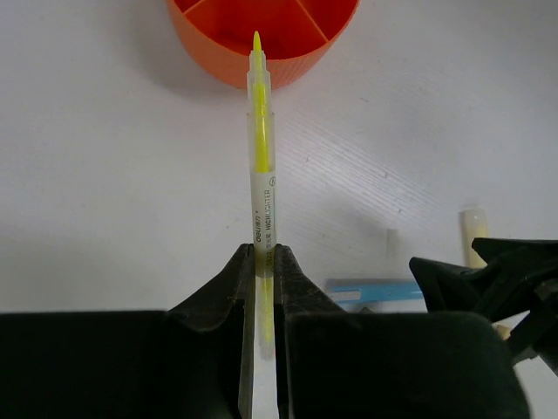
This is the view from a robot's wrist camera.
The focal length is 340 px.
Comparing the spot at pixel (203,20) with the spot at pixel (1,229), the object at greater depth is the spot at pixel (1,229).
The estimated depth of the spot at pixel (183,187) from the camera is 12.6 inches.
From the lens, the spot at pixel (208,214) is about 12.8 inches away.
Out of the spot at pixel (293,300) and the spot at pixel (302,235), closest to the camera is the spot at pixel (293,300).
Along the camera's viewing axis, the spot at pixel (319,157) is 13.6 inches out.
The segment joining the spot at pixel (183,187) and the spot at pixel (1,229) has a length of 6.2 inches.
The segment joining the spot at pixel (302,235) and the spot at pixel (203,20) has a length of 8.1 inches.
